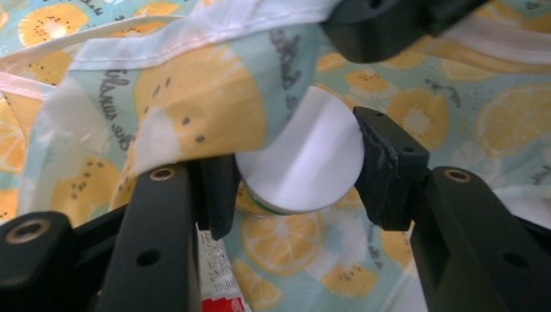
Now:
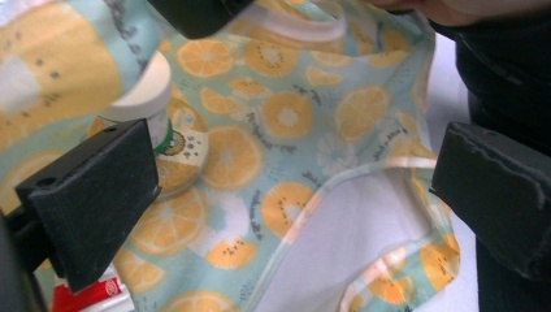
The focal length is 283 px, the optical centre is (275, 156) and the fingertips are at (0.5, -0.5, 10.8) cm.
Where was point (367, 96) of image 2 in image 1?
[534, 99]
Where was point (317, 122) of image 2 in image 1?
[454, 129]
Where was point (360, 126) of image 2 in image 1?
[517, 139]
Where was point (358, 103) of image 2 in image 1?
[516, 106]
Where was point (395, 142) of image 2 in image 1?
out of view
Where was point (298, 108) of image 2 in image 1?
[429, 110]
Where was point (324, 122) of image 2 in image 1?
[462, 129]
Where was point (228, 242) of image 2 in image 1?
[344, 266]
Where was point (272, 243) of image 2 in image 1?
[393, 274]
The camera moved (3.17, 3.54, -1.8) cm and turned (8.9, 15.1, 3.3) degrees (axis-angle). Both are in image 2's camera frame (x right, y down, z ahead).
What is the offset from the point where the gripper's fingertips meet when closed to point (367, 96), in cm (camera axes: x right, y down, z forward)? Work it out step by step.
Match in image 1: (534, 99)
Lens distortion: small
Corrected for the turn = (534, 99) rotated by (-8.9, -15.1, -3.3) degrees = (416, 139)
Parallax in x = 416 - 367 = 49 px
Pixels from centre = 416 - 275 = 141 px
Depth = (focal length * move right - pixels from centre * move ahead) / parallax = (283 * 3.17 - 141 * (-1.8)) / 49 = (897.11 - (-253.8)) / 49 = 1150.91 / 49 = 23.5 cm
Right of the camera = (x - centre x) * depth / focal length = (367 - 275) * 23.5 / 283 = 7.6 cm
Down from the camera = (y - centre y) * depth / focal length = (96 - 156) * 23.5 / 283 = -5.0 cm
From the fingertips = (right, down, depth) - fingertips = (7.6, -5.0, 23.5) - (0.5, -0.5, 10.8) = (7.1, -4.5, 12.7) cm
Would closing now pinch that exact spot? no
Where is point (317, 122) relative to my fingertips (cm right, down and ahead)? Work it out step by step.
Match in image 1: (454, 129)
Lens distortion: small
Corrected for the turn = (454, 129) rotated by (-8.9, -15.1, -3.3) degrees = (362, 167)
Parallax in x = 362 - 317 = 45 px
Pixels from centre = 362 - 275 = 87 px
Depth = (focal length * move right - pixels from centre * move ahead) / parallax = (283 * 3.17 - 87 * (-1.8)) / 45 = (897.11 - (-156.6)) / 45 = 1053.71 / 45 = 23.4 cm
Right of the camera = (x - centre x) * depth / focal length = (317 - 275) * 23.4 / 283 = 3.5 cm
Down from the camera = (y - centre y) * depth / focal length = (122 - 156) * 23.4 / 283 = -2.8 cm
From the fingertips = (right, down, depth) - fingertips = (3.5, -2.8, 23.4) - (0.5, -0.5, 10.8) = (3.0, -2.3, 12.6) cm
Would closing now pinch that exact spot? no
